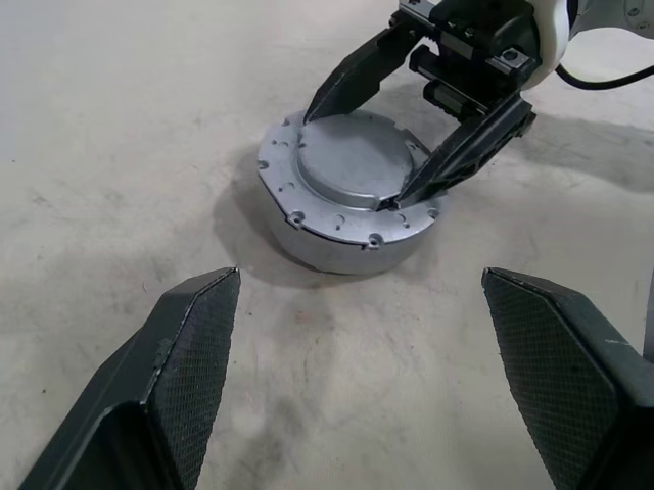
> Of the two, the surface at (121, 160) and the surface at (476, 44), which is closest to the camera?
The surface at (476, 44)
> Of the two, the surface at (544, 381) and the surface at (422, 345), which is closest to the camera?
The surface at (544, 381)
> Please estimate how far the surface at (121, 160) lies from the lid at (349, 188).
5.3 inches
